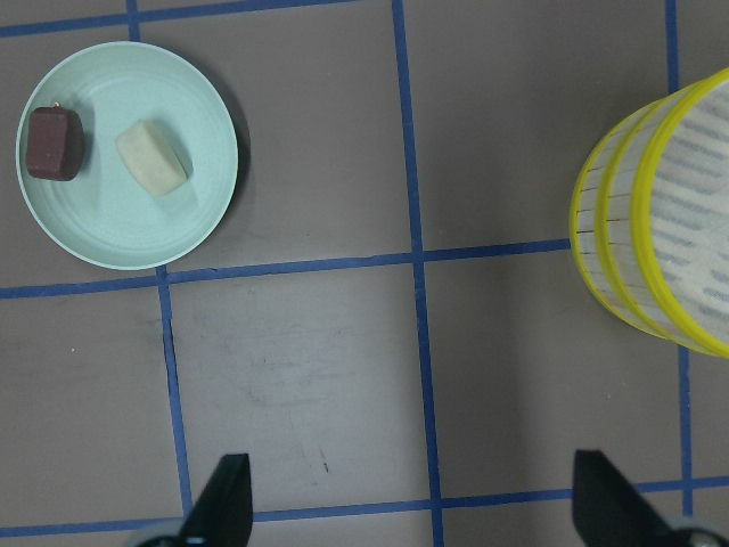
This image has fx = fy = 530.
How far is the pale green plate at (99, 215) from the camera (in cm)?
46.2
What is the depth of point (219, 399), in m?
0.503
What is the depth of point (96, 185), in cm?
48.9
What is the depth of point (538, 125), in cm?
47.8
